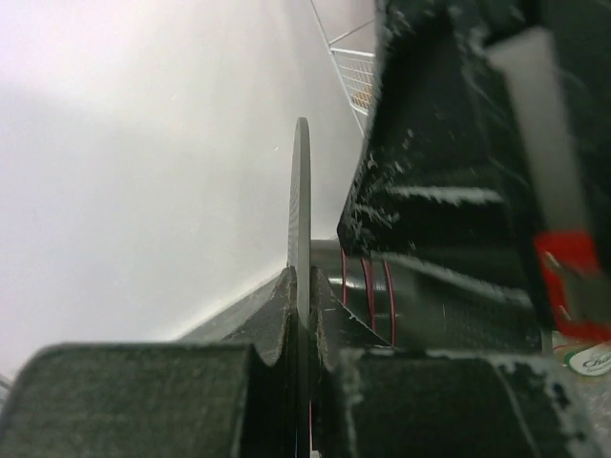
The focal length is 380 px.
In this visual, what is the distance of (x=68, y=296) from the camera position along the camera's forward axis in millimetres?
613

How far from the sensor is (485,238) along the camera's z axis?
0.086 metres

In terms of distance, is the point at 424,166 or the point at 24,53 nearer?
the point at 424,166

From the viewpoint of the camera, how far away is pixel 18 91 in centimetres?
48.3

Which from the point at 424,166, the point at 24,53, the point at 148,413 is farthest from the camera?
the point at 24,53

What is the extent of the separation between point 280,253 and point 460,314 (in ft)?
1.911

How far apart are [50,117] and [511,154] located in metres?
0.610

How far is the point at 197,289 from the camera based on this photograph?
686 millimetres

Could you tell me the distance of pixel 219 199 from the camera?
63.2 centimetres

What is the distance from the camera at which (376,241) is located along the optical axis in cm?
12.7

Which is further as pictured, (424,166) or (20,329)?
(20,329)

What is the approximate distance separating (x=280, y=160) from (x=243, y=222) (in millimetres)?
127

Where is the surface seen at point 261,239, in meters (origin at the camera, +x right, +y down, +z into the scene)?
(-0.092, 0.017, 0.688)

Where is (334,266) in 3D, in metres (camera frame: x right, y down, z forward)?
(0.010, 0.016, 0.167)

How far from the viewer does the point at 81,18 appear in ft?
1.553

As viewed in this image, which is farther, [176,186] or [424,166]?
[176,186]

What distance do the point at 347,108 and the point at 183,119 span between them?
270mm

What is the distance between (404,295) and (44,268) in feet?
2.056

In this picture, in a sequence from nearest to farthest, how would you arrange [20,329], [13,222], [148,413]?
[148,413] < [13,222] < [20,329]

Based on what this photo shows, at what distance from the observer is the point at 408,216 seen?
108mm

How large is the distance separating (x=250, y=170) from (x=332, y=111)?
17.1 cm

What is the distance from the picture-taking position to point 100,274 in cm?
61.6

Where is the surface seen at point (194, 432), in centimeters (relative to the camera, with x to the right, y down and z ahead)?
(-0.9, 1.6, 3.0)
